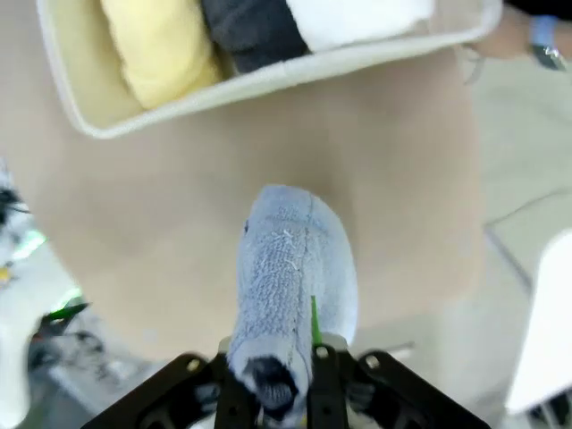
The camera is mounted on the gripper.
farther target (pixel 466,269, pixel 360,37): pixel 466,269
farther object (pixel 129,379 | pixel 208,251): pixel 129,379
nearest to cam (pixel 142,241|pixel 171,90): pixel 171,90
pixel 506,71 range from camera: 103.1 centimeters
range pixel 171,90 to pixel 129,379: 253.8 centimeters
